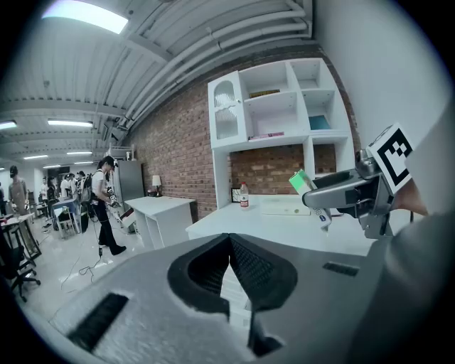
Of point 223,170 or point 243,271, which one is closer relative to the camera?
point 243,271

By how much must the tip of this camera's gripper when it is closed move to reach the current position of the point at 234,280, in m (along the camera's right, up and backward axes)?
(0.034, -0.497, -0.353)

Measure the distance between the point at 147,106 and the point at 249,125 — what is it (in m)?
2.146

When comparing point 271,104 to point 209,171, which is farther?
point 209,171

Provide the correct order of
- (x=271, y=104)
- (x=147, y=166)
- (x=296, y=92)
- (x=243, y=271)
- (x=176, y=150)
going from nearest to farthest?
(x=243, y=271)
(x=296, y=92)
(x=271, y=104)
(x=176, y=150)
(x=147, y=166)

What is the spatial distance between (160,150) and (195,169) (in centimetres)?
95.7

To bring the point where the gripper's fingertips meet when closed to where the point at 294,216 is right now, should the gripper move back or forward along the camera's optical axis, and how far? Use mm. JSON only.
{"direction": "forward", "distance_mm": 490}

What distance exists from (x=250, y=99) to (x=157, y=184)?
184.8 centimetres

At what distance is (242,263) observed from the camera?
3.14 inches

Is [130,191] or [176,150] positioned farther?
[130,191]

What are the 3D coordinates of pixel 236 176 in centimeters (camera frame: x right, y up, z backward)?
(9.5, 4.3, -111.9)

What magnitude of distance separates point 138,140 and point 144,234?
2269mm

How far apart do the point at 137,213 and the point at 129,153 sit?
4.722 ft

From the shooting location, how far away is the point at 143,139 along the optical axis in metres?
2.027

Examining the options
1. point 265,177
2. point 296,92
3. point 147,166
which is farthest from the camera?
point 147,166

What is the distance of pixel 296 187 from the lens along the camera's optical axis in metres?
0.161

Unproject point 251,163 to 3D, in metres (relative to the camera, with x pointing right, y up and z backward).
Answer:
(0.237, 0.174, -1.034)

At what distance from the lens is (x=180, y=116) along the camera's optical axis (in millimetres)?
1419

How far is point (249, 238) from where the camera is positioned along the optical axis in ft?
0.306

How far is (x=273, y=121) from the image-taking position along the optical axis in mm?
840

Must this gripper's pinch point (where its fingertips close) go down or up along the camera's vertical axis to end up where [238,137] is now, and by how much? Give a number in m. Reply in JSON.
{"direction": "up", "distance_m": 0.366}

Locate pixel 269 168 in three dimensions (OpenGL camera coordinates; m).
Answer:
(0.392, 0.112, -0.964)

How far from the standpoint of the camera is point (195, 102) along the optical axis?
1274 mm

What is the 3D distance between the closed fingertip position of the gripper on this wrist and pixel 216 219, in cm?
63.4

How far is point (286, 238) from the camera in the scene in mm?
401

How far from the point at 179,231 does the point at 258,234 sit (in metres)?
1.047

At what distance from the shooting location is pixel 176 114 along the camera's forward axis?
1.455 meters
